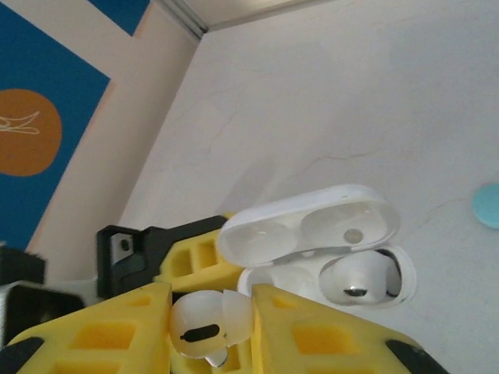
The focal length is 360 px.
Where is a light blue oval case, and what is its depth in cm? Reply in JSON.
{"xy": [488, 204], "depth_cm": 32.1}
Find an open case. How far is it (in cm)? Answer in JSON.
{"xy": [318, 247], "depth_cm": 11.3}
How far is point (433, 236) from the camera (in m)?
0.36
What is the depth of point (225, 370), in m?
0.12
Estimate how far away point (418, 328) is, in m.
0.34
